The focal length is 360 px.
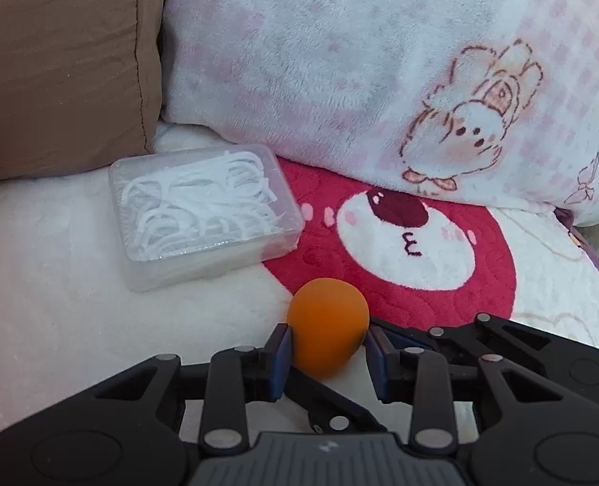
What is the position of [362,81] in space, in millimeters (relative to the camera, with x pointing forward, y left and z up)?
(181, -33, 89)

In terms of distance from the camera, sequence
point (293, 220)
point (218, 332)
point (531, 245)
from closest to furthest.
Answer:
point (218, 332) → point (293, 220) → point (531, 245)

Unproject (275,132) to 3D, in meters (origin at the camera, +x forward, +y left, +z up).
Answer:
(0.204, 0.014, 0.064)

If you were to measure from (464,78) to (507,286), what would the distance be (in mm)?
161

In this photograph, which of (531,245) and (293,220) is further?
(531,245)

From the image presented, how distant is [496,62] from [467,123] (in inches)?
1.92

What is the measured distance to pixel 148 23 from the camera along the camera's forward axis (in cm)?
14.1

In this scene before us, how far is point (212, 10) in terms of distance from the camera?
152 mm

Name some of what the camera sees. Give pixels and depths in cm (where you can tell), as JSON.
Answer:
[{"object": "orange egg-shaped sponge", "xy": [327, 333], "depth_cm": 14.4}, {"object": "pink-checked fleece pillow", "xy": [419, 74], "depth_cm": 18.2}, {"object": "brown pillow", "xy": [34, 51]}]

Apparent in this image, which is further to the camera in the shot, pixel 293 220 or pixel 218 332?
pixel 293 220

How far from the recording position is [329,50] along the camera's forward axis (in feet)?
0.54

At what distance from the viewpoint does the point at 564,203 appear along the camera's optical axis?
327 mm

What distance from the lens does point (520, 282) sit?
254 mm

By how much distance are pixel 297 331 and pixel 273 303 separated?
0.03 m

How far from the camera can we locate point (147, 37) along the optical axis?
146 mm

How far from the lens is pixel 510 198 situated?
29.9 cm

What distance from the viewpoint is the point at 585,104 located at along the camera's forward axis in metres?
0.22

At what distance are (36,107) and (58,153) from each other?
0.03m
